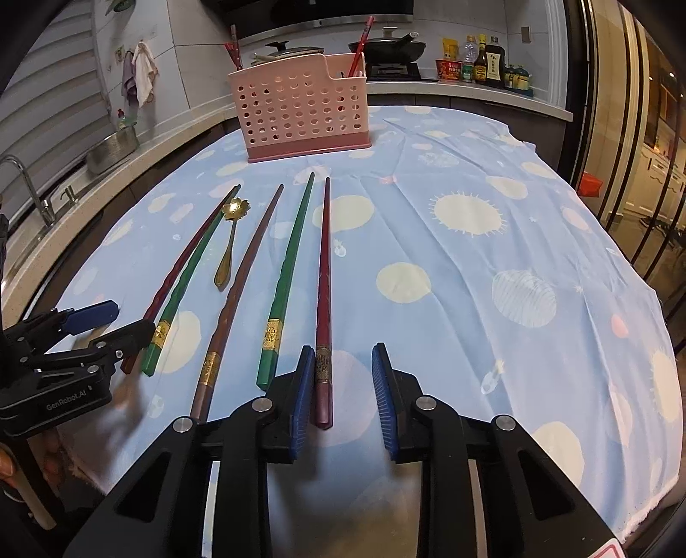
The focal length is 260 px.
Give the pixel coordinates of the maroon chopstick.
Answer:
(325, 258)

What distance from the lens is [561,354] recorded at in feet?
0.36

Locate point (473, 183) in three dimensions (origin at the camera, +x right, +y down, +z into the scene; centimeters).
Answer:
(13.6, -11.1, 24.1)

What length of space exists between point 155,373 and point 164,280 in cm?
8.9

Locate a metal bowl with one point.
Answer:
[114,148]

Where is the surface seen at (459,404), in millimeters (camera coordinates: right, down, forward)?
(52, 53, 105)

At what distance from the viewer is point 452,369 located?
11.7 centimetres

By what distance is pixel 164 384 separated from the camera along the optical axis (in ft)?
0.40

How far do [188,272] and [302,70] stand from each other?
0.913ft

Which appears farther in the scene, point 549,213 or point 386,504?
point 549,213

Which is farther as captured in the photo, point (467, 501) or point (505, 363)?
point (505, 363)

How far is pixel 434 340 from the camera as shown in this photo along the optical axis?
0.426ft

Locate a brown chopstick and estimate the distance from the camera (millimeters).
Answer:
(240,283), 171 millimeters

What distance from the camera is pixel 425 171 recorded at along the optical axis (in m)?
0.26

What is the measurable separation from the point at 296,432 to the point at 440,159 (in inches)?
12.87

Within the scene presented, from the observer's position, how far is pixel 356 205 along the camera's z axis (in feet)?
0.74

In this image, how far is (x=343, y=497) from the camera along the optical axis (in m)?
0.08

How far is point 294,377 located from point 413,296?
8.7 centimetres

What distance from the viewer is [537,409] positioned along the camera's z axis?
3.70 inches

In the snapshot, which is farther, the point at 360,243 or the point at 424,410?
the point at 360,243
